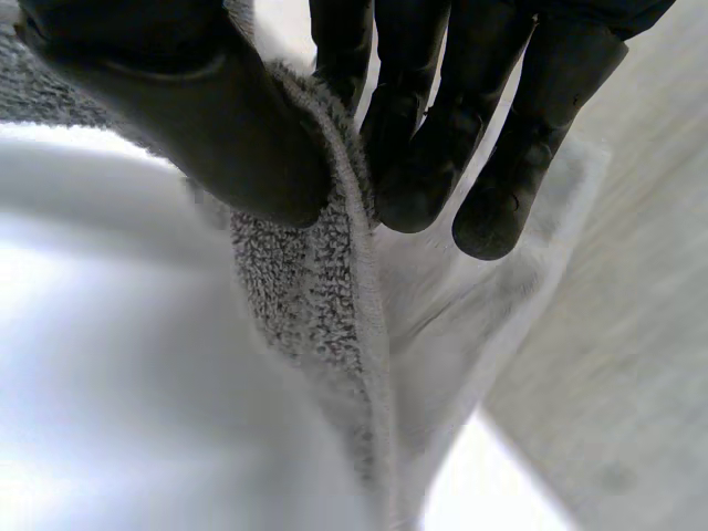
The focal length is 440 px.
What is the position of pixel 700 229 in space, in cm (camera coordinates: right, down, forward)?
(35.4, -3.3, 43.6)

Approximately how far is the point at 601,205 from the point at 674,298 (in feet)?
0.403

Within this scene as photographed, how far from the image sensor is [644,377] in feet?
1.467

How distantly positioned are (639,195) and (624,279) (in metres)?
0.094

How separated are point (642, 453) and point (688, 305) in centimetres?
15.7

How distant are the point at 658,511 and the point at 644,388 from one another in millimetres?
117

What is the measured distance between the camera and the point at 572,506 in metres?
0.470

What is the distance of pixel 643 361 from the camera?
1.475ft

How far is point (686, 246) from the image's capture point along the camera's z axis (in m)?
0.441

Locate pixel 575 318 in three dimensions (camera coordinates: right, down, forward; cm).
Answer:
(25.7, 6.4, 49.3)

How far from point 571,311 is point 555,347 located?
4.6 centimetres

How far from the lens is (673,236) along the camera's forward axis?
1.471 ft

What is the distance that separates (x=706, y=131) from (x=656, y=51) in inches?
4.27

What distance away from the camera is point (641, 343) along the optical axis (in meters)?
0.453

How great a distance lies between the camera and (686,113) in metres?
0.455

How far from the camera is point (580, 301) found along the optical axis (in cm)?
49.3

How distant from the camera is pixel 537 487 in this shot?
493mm

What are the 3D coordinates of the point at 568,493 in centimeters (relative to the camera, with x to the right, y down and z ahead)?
(24.0, 25.5, 47.4)
